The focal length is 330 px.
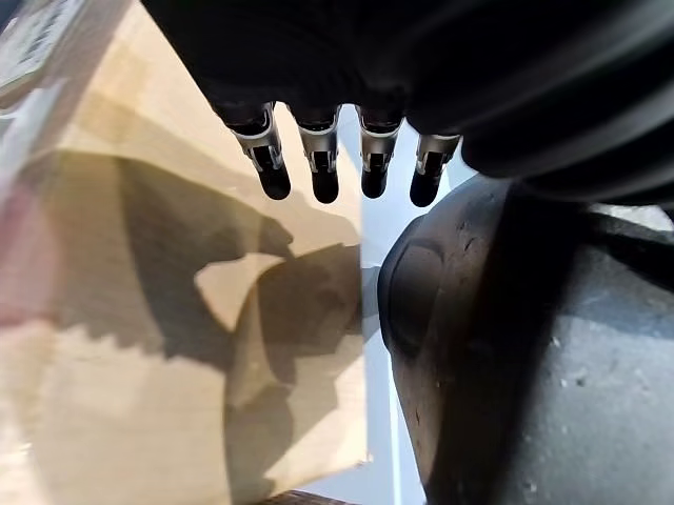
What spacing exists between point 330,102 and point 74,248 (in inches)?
3.65

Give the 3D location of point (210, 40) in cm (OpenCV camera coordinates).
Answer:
(-2.6, -4.4, 6.4)

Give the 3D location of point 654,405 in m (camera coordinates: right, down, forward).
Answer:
(0.064, 0.028, 0.068)

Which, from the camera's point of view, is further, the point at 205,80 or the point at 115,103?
the point at 115,103

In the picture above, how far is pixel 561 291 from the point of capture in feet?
0.24

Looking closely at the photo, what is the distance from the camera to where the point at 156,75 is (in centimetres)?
13.6

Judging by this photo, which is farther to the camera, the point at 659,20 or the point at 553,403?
the point at 553,403

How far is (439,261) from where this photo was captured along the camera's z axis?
0.427ft

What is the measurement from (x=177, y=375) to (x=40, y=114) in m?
0.11

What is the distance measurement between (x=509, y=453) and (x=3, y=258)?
0.14 metres

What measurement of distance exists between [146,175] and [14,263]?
52 mm

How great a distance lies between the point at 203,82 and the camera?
7.5cm

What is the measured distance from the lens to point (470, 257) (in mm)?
100

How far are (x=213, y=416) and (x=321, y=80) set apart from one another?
0.416ft

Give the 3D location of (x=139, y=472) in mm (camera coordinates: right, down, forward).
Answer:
(-68, 67, 109)

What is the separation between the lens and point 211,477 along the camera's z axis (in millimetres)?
127

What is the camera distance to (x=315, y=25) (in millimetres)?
57

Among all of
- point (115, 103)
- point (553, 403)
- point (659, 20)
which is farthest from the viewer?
point (115, 103)

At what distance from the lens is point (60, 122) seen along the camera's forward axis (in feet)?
0.36

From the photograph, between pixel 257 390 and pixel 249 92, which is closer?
pixel 249 92

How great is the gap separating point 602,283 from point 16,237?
15.3 cm

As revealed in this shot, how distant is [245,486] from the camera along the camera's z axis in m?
0.14

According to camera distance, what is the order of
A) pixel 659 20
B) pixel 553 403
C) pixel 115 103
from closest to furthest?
1. pixel 659 20
2. pixel 553 403
3. pixel 115 103
